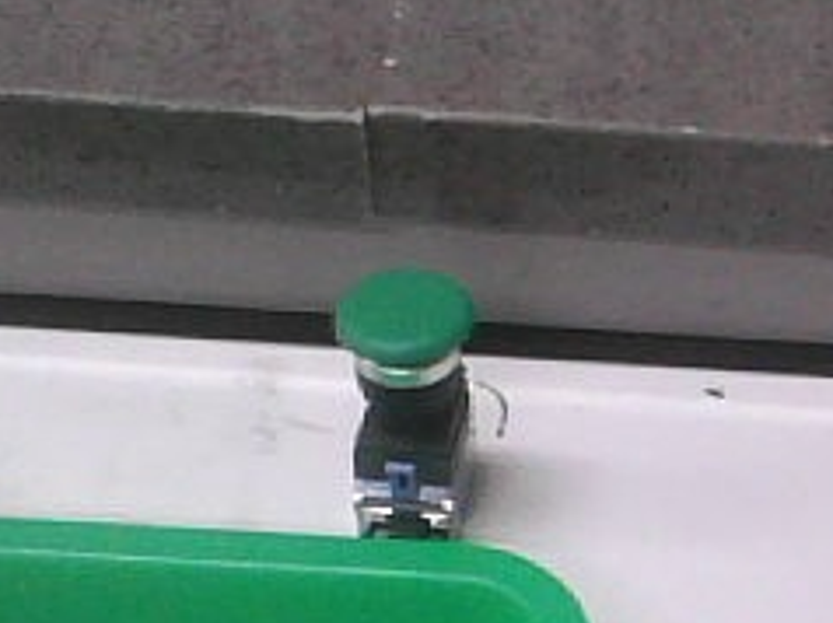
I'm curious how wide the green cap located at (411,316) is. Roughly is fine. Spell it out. Four centimetres
